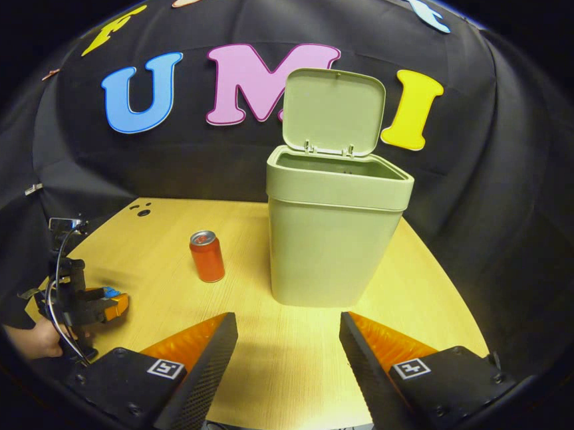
- real distance the spot at pixel (360, 306) to the spot at pixel (215, 96): 684mm
- camera-to-spot at pixel (314, 173) distance: 240mm
- farther one between the spot at pixel (112, 196) and the spot at pixel (360, 306): the spot at pixel (112, 196)
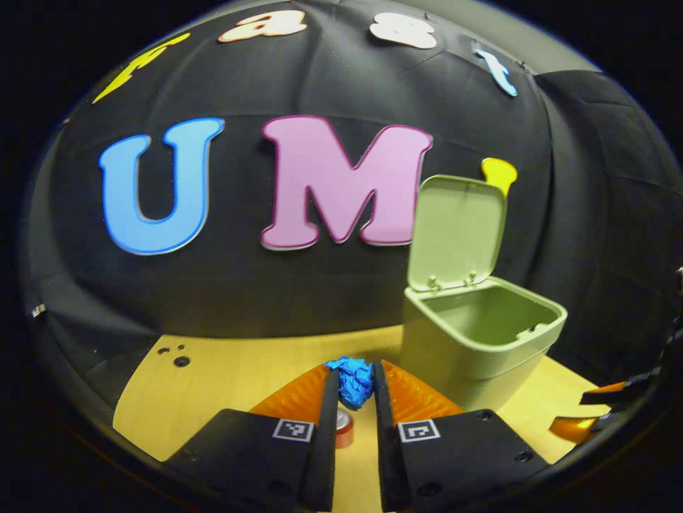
- real distance the spot at pixel (240, 311) to the spot at pixel (538, 198): 1020mm
- camera-to-spot at pixel (538, 198) distance: 554mm
- farther one between the spot at pixel (302, 144) and the spot at pixel (325, 242): the spot at pixel (325, 242)
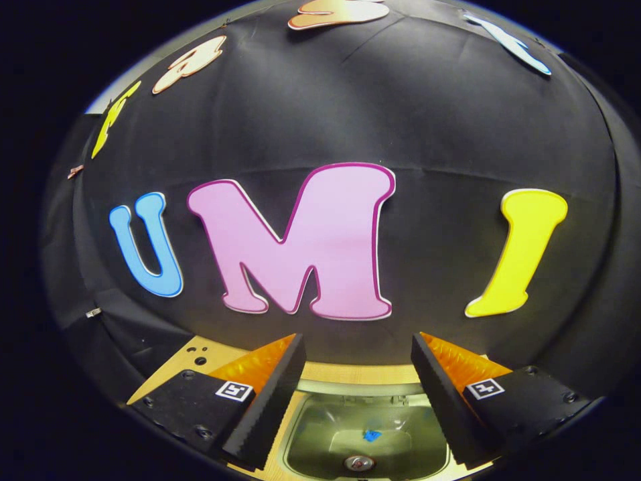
- real distance the spot at pixel (460, 297) to the spot at pixel (460, 334): 135mm
- camera-to-spot at pixel (392, 218) distance: 280mm
- farther one between the spot at pixel (460, 334) and the spot at pixel (370, 166): the spot at pixel (460, 334)
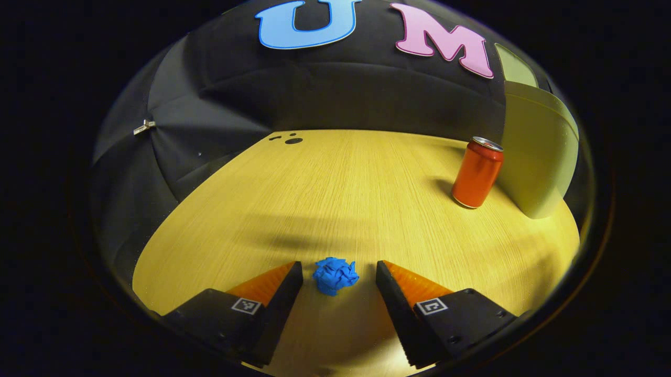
- real distance the spot at pixel (413, 227) to the spot at pixel (464, 184): 119mm
- camera-to-spot at pixel (431, 143) distance: 449mm
- farther one between the spot at pixel (413, 227) and the spot at pixel (447, 266): the spot at pixel (413, 227)
